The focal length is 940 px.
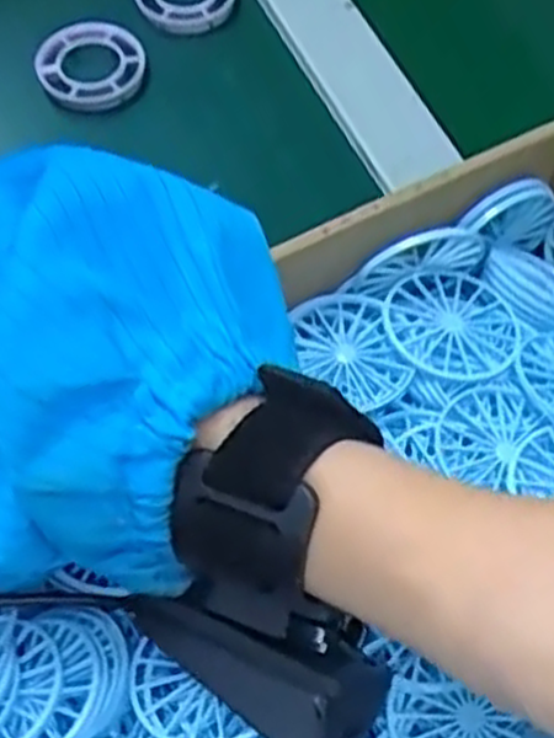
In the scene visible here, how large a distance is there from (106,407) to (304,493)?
0.048 meters

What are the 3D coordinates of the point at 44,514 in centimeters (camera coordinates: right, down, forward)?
(-5.4, 3.4, 21.8)

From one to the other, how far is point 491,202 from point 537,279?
0.035 meters

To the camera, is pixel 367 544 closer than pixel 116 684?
Yes

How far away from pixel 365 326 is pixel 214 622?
0.148 metres

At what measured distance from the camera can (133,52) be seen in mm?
505

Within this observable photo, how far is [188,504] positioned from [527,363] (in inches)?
6.78

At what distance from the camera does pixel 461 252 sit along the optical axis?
364mm

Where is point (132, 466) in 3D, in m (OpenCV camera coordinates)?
(-0.033, 0.022, 0.212)

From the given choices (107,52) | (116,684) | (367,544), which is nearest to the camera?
(367,544)

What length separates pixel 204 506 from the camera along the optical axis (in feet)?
0.701

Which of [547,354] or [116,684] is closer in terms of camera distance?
[116,684]

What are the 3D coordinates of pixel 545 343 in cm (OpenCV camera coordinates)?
(9.9, -0.9, 34.6)

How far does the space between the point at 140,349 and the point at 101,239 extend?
0.028 m

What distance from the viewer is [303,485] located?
0.205 meters

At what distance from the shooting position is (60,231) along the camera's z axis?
215mm

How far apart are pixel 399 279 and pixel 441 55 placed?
576mm

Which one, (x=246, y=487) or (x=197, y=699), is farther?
(x=197, y=699)

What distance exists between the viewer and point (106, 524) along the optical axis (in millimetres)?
222

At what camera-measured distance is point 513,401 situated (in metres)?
0.334

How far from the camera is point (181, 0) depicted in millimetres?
523

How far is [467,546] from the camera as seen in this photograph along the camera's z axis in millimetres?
186

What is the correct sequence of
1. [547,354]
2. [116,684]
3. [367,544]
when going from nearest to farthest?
1. [367,544]
2. [116,684]
3. [547,354]
